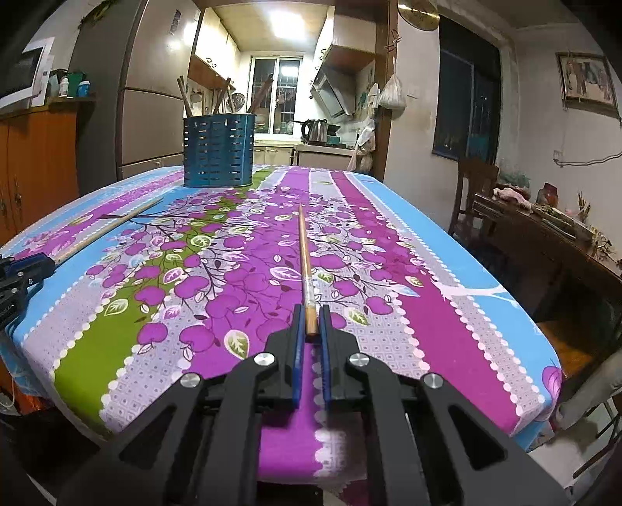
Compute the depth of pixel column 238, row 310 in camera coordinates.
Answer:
13.5 centimetres
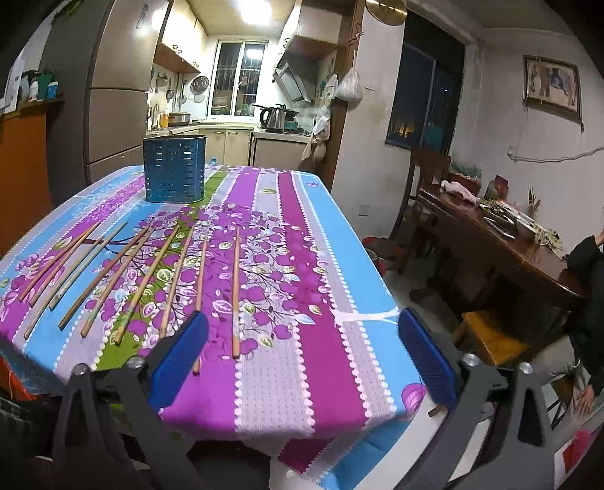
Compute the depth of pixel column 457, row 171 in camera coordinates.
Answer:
159.7 centimetres
